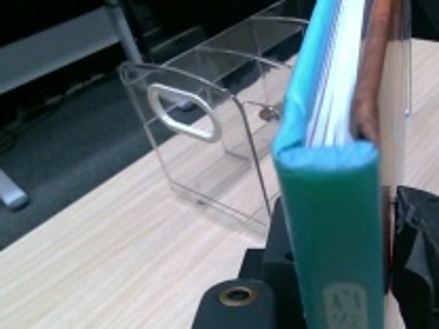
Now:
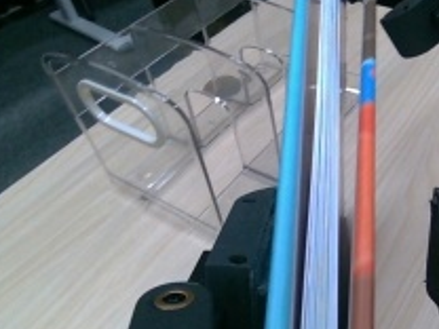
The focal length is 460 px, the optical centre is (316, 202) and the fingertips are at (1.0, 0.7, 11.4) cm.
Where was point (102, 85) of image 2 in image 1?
[169, 87]
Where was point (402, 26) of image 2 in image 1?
[433, 2]
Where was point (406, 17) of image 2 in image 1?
out of view
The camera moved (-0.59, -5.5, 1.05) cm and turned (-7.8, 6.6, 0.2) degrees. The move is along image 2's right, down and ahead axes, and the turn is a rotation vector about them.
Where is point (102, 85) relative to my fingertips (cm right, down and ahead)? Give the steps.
Match in image 1: (169, 87)
Lens distortion: small
Corrected for the turn = (169, 87) rotated by (7.8, -6.6, -0.2) degrees = (99, 11)
Parallax in y = 11 - 85 = -74 px
Pixels from centre = 11 - 202 = -191 px
Depth = (focal length · move down - pixels from centre · move ahead) / parallax = (460 · (-5.5) - (-191) · 1.05) / (-74) = (-2530 - (-200.55)) / (-74) = -2329.45 / (-74) = 31.5 cm
Right of the camera ≈ -14.8 cm
Down from the camera ≈ -8.1 cm
Offset = (right, down, depth) - fingertips = (-14.8, -8.1, 31.5) - (1.0, 0.7, 11.4) = (-15.8, -8.8, 20.1) cm
Is that point where the fingertips would close? no
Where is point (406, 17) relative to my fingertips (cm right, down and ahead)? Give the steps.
Match in image 1: out of view, so can't triangulate
Depth by eye ≈ 19.6 cm
Right of the camera = (x - centre x) · depth / focal length = (406 - 316) · 19.6 / 460 = 3.8 cm
Down from the camera = (y - centre y) · depth / focal length = (17 - 202) · 19.6 / 460 = -7.9 cm
Offset = (right, down, depth) - fingertips = (3.8, -7.9, 19.6) - (1.0, 0.7, 11.4) = (2.8, -8.6, 8.2) cm
Is that point where the fingertips would close? no
